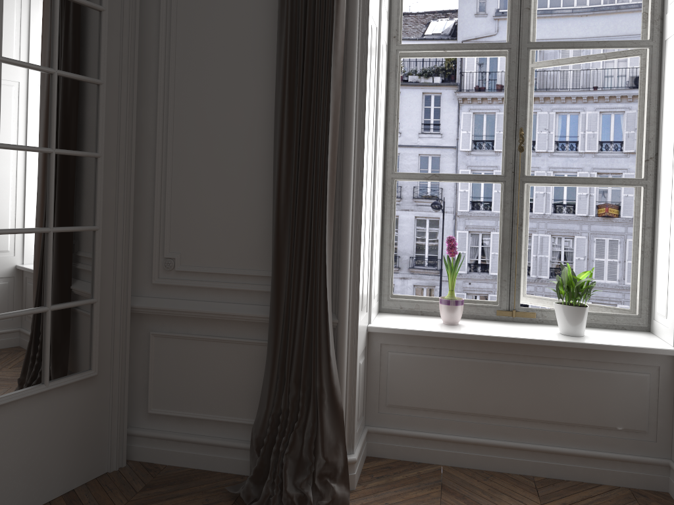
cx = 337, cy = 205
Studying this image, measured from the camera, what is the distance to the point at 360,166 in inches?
106

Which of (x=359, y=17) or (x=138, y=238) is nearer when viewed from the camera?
(x=359, y=17)

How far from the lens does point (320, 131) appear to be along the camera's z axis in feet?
8.67

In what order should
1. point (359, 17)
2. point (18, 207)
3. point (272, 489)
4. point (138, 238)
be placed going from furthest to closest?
point (138, 238)
point (359, 17)
point (272, 489)
point (18, 207)

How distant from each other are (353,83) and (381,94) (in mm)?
514

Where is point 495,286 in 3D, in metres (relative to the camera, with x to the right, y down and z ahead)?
(1.65, 0.84, 6.03)

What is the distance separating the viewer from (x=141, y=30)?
292cm

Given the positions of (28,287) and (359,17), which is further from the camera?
(359,17)

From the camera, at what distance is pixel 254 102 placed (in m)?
2.81

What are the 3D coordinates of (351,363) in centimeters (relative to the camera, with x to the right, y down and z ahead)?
(7, 74, 271)

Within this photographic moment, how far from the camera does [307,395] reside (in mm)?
2646

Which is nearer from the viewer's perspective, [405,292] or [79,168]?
[79,168]

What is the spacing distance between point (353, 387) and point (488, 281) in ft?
12.0

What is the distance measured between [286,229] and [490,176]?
4.09 feet

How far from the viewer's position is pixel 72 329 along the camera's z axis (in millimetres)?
2572

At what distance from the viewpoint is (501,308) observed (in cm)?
322

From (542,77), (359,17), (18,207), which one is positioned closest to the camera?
(18,207)

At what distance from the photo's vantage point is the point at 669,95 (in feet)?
9.62

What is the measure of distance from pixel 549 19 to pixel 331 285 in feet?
14.6

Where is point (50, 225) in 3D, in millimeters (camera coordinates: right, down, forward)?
(-1204, 84, 2443)

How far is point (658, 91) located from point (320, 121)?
1838 millimetres

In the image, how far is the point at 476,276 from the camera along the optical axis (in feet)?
19.9

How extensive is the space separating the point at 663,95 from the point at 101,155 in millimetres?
2824
